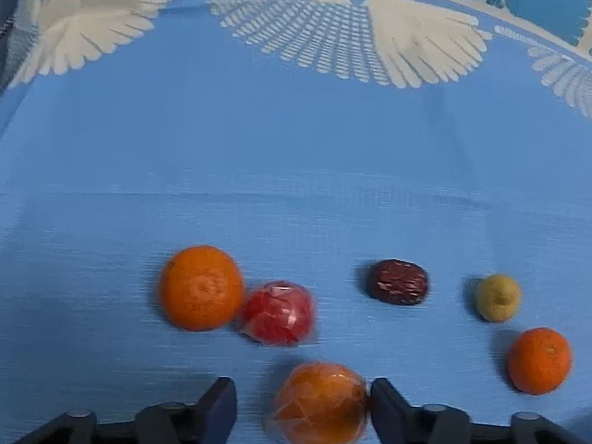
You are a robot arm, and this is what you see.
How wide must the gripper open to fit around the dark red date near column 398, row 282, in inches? Just about 0.9 inches.
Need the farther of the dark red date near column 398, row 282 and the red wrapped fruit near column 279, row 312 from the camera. The dark red date is the more distant one.
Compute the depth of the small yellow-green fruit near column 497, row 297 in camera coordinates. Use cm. Approximately 21.3 centimeters.
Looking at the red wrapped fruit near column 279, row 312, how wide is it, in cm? 3.1 centimeters, roughly.
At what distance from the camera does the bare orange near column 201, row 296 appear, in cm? Looks like 17.2 centimeters.
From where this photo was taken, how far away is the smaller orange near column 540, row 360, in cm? It's about 19.2 centimeters away.
